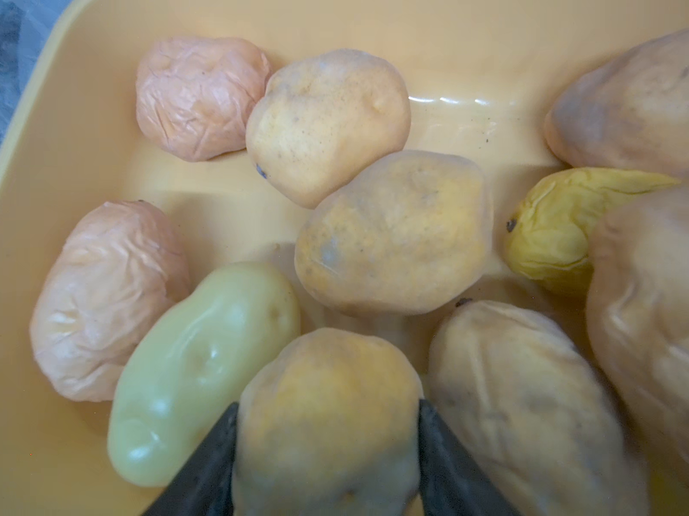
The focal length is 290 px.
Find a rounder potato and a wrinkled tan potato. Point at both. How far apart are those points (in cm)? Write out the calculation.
Rounder potato: pixel (331, 115), depth ~ 13.0 cm
Wrinkled tan potato: pixel (119, 276), depth ~ 12.8 cm
Offset across the image ~ 11.6 cm
Depth offset = 13.0 - 12.8 = 0.2 cm
Straight-line distance = sqrt(offset across the image**2 + depth offset**2) = sqrt(11.6**2 + 0.2**2) = 11.6 cm
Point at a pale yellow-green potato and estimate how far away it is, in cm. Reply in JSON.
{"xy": [222, 334], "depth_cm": 11.7}
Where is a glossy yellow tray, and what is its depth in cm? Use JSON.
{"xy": [486, 58], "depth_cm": 17.3}
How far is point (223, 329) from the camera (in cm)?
11.8
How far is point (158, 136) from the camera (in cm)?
16.3
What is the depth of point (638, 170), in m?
0.13
